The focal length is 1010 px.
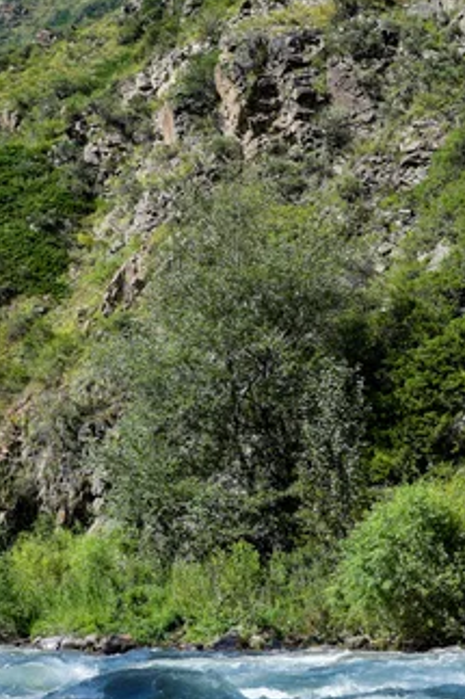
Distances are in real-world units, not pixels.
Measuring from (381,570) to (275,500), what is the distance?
7.73m

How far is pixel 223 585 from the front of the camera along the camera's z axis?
26937mm

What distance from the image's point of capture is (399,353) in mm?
33617

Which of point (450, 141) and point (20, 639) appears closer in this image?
point (20, 639)

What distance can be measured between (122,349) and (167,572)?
772 cm

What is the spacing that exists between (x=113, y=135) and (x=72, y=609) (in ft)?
129

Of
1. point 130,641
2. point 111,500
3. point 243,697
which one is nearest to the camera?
point 243,697

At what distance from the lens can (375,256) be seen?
40.4m

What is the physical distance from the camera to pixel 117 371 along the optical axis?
111 feet

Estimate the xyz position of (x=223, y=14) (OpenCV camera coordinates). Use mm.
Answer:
(-505, -20483, 62310)

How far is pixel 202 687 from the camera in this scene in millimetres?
17250

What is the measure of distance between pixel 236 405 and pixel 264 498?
3572mm

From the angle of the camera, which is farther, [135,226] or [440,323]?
[135,226]

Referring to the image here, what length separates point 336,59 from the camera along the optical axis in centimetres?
5140

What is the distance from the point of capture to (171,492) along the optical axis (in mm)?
29692

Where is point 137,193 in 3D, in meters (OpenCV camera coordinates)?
(-5.15, -8.44, 55.19)

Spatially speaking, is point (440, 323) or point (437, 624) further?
point (440, 323)

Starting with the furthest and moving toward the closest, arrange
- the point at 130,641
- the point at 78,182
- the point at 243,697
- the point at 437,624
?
the point at 78,182 > the point at 130,641 > the point at 437,624 > the point at 243,697

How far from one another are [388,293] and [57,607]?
50.7ft

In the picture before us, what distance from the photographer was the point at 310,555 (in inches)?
1064

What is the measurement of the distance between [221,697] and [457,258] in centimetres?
2331

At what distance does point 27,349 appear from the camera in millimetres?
48910

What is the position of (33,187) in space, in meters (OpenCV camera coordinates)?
(-12.15, -9.90, 62.37)
